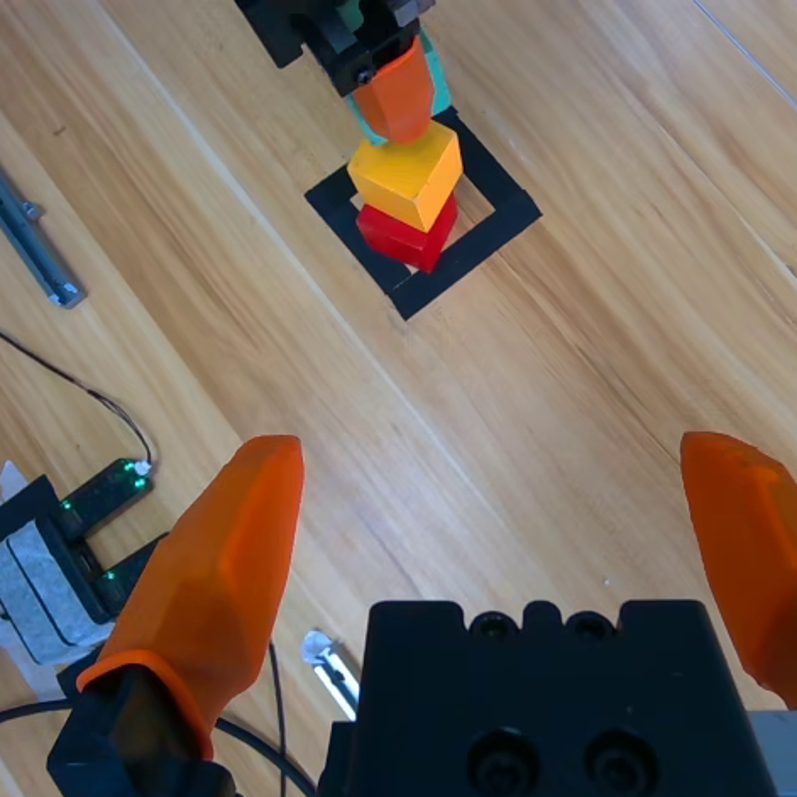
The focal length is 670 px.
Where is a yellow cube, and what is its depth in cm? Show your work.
Location: (401, 178)
Endpoints: (364, 142), (452, 189)
Apparent size = √((452 - 364)² + (189 - 142)²) = 100 px
True size ≈ 5.0 cm
Depth = focal length × true size / apparent size = 670 × 5.0 / 100 = 33.5 cm
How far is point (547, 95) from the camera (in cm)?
39.5
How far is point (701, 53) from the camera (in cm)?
39.0
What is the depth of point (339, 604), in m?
0.38
